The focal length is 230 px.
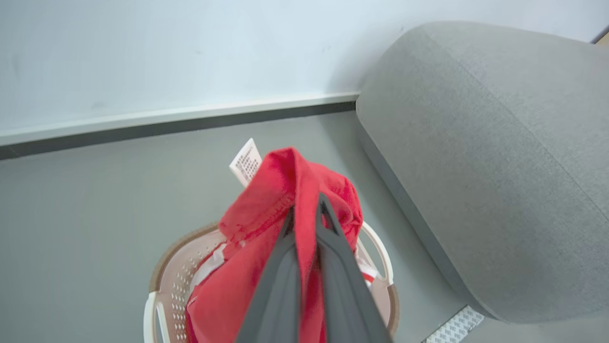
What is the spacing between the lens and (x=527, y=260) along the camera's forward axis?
31.4 cm

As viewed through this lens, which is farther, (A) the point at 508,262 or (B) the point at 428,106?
(B) the point at 428,106

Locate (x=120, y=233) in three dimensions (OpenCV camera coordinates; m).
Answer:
(-0.344, 0.096, 0.418)

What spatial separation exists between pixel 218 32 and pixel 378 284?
51.4 cm

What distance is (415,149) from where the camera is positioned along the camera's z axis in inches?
17.50

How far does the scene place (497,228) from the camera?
13.41 inches

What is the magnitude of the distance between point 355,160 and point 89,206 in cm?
60.8

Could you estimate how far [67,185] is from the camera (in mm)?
440

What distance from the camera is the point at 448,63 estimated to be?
380 mm

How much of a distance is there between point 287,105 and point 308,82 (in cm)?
8.2

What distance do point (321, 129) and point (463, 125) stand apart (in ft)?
1.279

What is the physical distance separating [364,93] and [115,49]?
496 mm

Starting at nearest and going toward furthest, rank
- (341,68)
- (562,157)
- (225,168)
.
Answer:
1. (562,157)
2. (225,168)
3. (341,68)

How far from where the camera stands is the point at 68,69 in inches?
14.47

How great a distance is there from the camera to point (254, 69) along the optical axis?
516mm

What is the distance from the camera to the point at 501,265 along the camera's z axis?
346 millimetres

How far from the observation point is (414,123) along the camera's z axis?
0.433 metres

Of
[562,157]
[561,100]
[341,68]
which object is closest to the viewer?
[562,157]

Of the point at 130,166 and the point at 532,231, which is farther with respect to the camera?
the point at 130,166

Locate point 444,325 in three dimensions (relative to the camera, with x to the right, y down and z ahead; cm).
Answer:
(28.1, 29.2, 45.6)

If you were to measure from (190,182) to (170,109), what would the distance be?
171 mm

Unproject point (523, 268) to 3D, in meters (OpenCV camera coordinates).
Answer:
(0.314, 0.125, 0.320)
